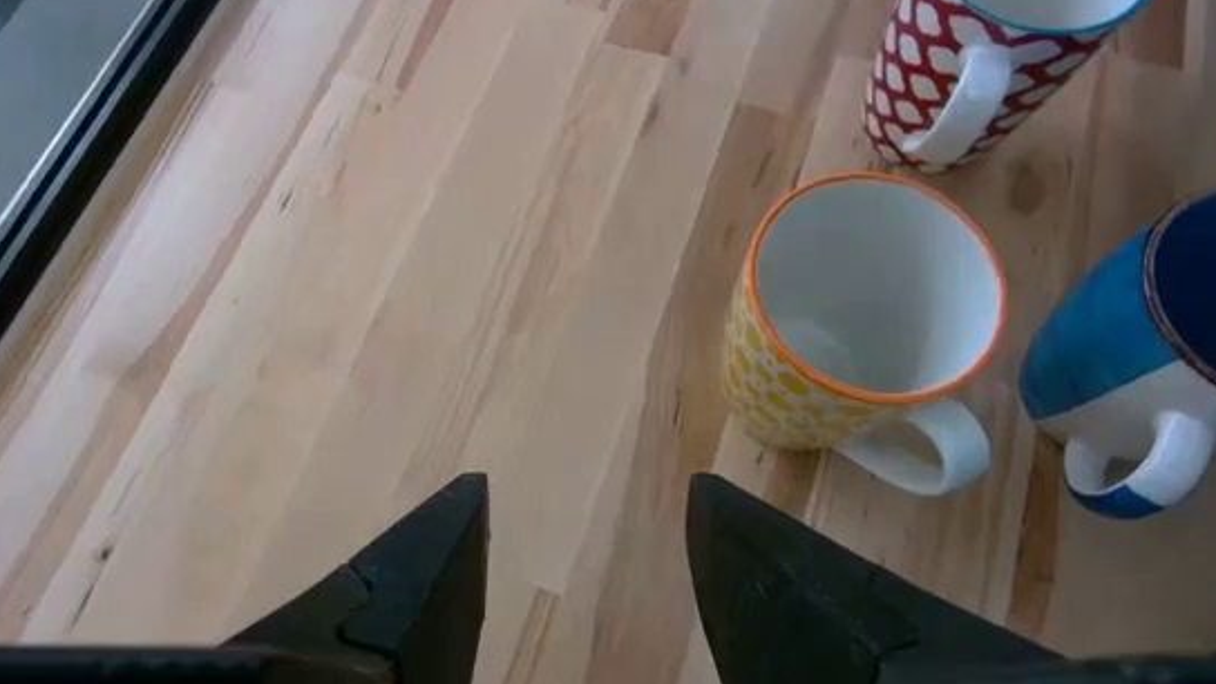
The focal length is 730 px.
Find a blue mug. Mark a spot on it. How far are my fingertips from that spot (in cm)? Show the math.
Where the fingertips would meet: pixel (599, 508), depth: about 11.0 cm
Blue mug: pixel (1132, 378), depth: about 25.5 cm
Ahead = object depth - fingertip depth = 25.5 - 11.0 = 14.5 cm
Right of the fingertips: about 20.4 cm
Down from the fingertips: about -2.0 cm
Straight-line distance = sqrt(ahead^2 + right^2 + down^2) = sqrt(14.5^2 + 20.4^2 + (-2.0)^2) = 25.1 cm
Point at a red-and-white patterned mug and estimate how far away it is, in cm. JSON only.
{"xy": [991, 32], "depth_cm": 27.4}
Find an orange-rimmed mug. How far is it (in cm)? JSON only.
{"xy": [868, 305], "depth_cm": 30.4}
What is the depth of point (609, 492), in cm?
32.9
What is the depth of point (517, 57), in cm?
41.4
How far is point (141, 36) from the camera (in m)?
0.420
